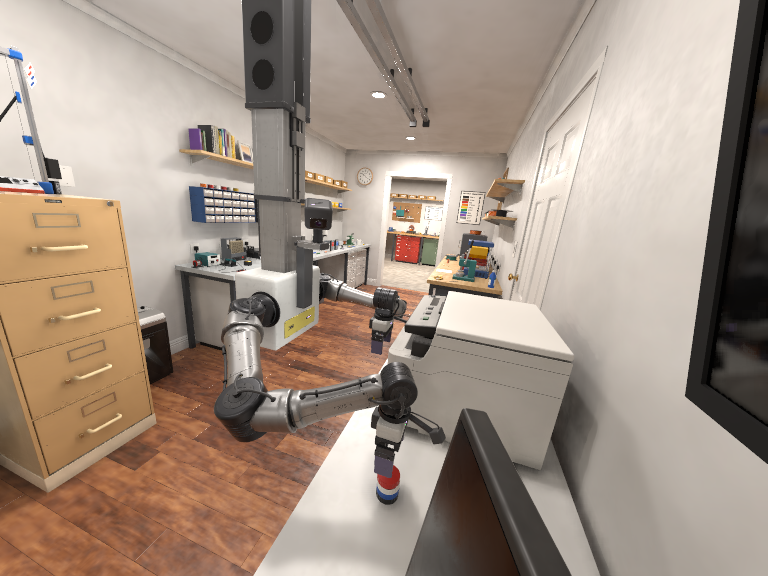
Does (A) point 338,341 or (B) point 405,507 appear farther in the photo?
(A) point 338,341

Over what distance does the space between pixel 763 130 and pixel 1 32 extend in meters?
2.72

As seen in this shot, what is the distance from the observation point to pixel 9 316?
1.07 m

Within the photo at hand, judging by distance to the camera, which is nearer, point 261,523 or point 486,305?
point 486,305

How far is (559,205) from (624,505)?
3.946 feet

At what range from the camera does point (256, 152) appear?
3.027ft

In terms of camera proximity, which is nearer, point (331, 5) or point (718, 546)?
point (718, 546)

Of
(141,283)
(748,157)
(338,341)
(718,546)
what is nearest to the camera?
(748,157)

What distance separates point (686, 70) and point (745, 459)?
719 mm

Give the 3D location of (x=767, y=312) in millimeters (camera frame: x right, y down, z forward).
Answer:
(222, 14, 157)

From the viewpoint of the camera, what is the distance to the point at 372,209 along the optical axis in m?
5.02

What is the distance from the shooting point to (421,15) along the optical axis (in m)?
1.47

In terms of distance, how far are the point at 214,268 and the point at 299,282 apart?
176.3 cm

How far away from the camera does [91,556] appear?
105.8 centimetres

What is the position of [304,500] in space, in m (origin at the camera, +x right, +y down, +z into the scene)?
(-0.182, 0.488, 0.621)

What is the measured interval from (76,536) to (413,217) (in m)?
8.20

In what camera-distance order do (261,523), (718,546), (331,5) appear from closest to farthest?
(718,546), (261,523), (331,5)

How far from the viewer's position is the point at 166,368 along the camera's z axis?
2.12 metres

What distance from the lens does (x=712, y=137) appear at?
0.47 meters

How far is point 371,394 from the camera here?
544 mm

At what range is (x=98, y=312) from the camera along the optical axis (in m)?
1.33

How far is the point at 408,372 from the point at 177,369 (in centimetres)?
247.4

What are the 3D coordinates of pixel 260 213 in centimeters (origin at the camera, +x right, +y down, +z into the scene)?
(-45.0, -27.1, 98.5)
